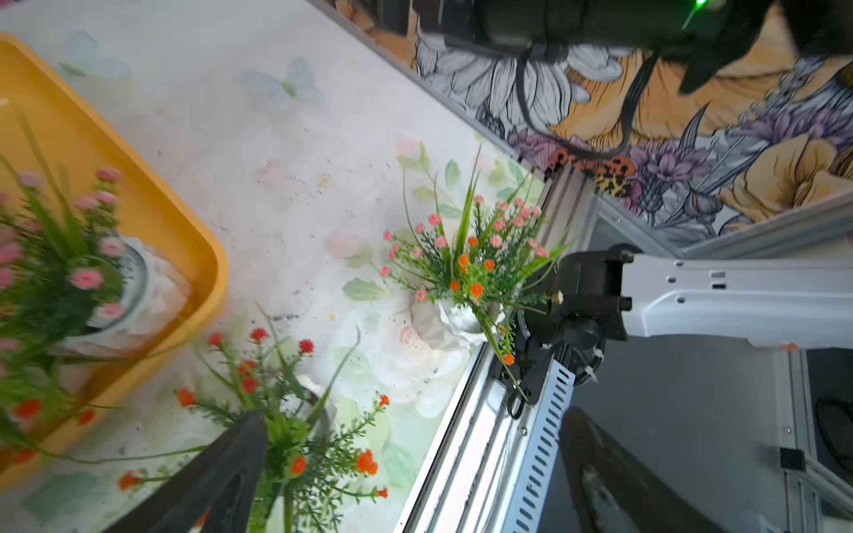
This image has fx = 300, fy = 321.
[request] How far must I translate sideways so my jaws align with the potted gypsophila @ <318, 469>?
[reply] Left 6 centimetres.
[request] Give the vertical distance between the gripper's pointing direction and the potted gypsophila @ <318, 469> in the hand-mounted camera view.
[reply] Down 10 centimetres.
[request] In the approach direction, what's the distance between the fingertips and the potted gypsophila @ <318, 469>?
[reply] ~5 centimetres.
